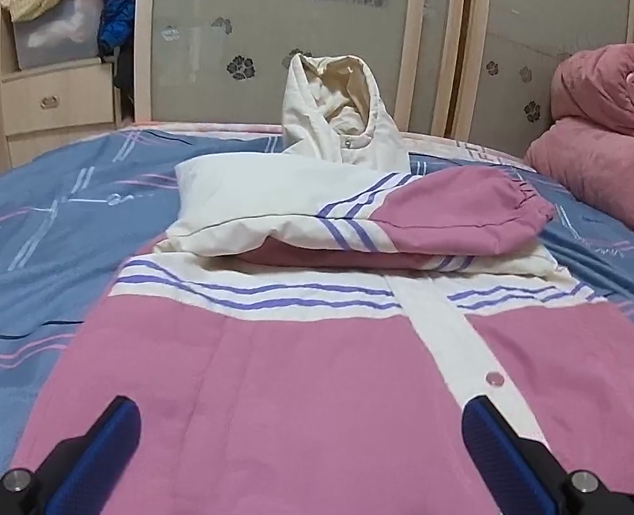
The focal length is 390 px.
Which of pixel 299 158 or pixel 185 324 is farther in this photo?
pixel 299 158

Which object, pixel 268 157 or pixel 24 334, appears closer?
pixel 24 334

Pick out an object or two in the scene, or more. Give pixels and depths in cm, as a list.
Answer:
- cream hood (336, 104): 71.3 cm

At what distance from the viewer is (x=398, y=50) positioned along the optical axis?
1058 mm

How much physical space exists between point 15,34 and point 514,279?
1503mm

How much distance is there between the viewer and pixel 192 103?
1.053 m

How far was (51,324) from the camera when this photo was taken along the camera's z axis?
26.1 centimetres

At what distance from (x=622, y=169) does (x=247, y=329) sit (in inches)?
37.02

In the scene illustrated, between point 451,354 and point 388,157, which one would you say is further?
point 388,157

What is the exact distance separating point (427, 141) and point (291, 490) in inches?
43.02

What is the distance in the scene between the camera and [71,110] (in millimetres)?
1023

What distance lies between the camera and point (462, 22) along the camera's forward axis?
1.057m

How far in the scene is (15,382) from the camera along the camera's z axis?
0.642ft

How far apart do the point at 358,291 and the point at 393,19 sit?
3.308 ft

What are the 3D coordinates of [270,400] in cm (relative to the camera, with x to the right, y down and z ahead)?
(-2.7, 8.2, 21.6)

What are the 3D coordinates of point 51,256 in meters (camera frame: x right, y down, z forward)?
(-0.282, -0.006, 0.352)

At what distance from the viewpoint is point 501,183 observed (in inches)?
18.08

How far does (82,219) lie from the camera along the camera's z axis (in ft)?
1.412
